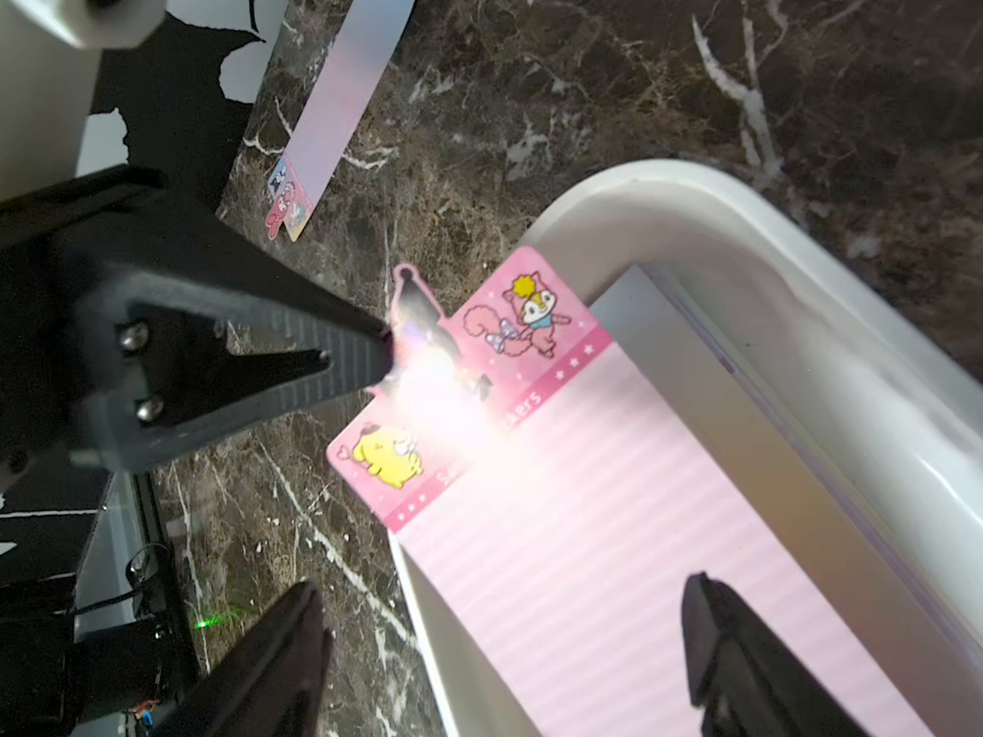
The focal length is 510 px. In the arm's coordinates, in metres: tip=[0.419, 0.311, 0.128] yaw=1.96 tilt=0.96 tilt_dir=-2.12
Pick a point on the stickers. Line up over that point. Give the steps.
Stickers: at (607, 551)
Going straight down, the gripper lands at: (649, 553)
Error right in the picture ≈ -0.011 m
Error up in the picture ≈ -0.001 m
Picture right, in the arm's axes = (cos(yaw), sin(yaw)) = (cos(1.96), sin(1.96)) = (-0.379, 0.925)
Picture up, in the arm's axes = (-sin(yaw), cos(yaw)) = (-0.925, -0.379)
Move = error right × picture right + error up × picture up = -0.011 × (-0.379, 0.925) + (-0.001) × (-0.925, -0.379) = (0.005, -0.010) m
Goal = tip + move = (0.419, 0.311) + (0.005, -0.010) = (0.424, 0.301) m
Length of the move = √(0.005² + (-0.010)²) = 0.011 m
Lined up before the move (within 0.02 m)? 0.011 < 0.02, so yes
